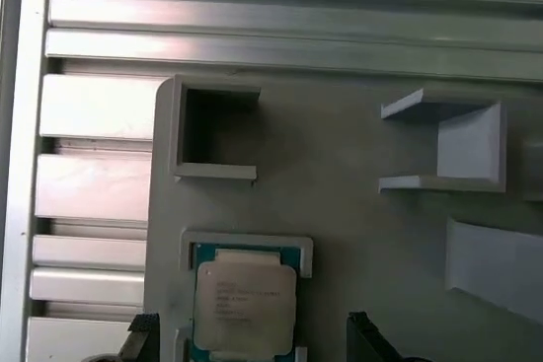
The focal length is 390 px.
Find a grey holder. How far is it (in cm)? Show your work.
Location: (471, 130)
Edge pixels: (442, 189), (443, 94)
Apparent span = √((443 - 442)² + (189 - 94)²) = 95 px
Physical span ≈ 3.6 cm
Distance = focal length · physical span / apparent span = 390 · 3.6 / 95 = 14.8 cm
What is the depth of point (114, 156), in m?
0.19
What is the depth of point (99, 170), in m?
0.19
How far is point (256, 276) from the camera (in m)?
0.17
